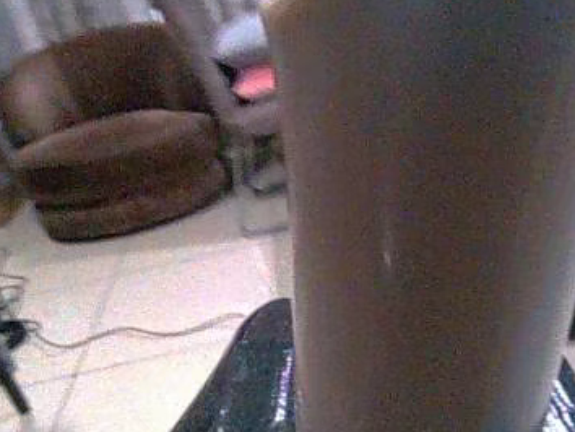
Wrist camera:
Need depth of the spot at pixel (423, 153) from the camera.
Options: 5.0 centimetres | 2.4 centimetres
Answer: 5.0 centimetres
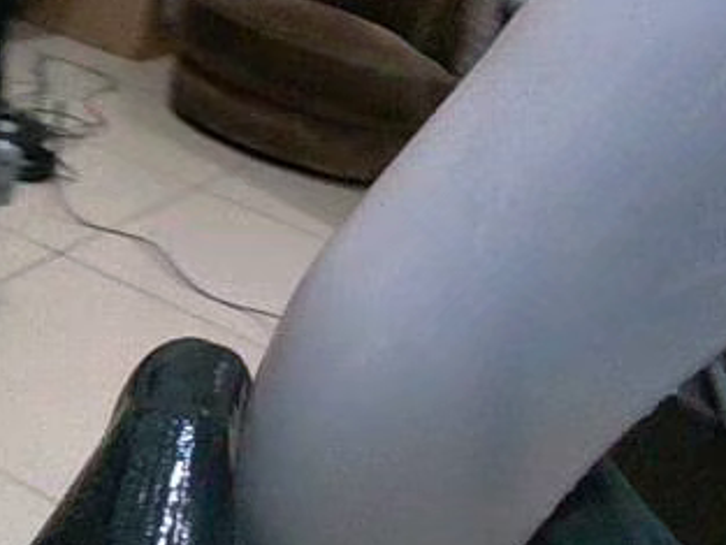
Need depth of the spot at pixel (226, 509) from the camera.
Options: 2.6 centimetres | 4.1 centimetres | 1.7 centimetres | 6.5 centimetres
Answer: 6.5 centimetres
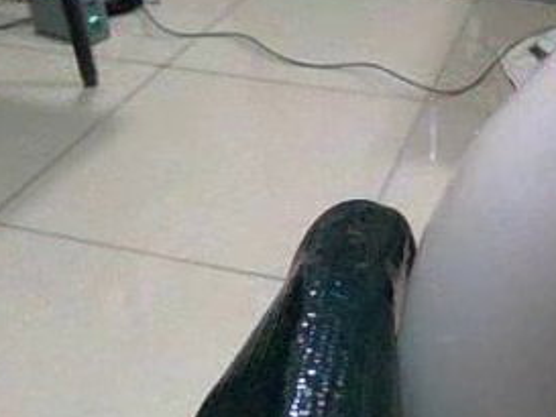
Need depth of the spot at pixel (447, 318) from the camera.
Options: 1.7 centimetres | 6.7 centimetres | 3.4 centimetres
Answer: 6.7 centimetres
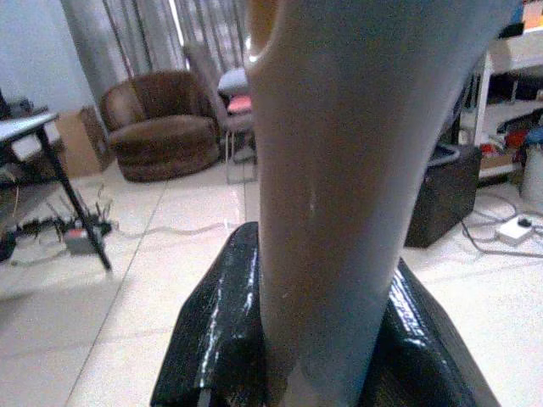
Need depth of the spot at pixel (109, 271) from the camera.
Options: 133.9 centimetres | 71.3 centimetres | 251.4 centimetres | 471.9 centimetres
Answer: 133.9 centimetres
